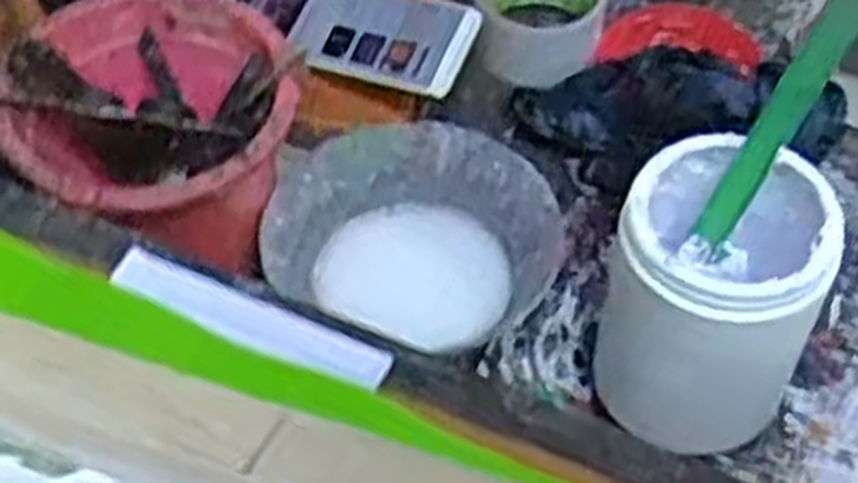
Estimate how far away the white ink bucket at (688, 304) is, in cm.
65.0
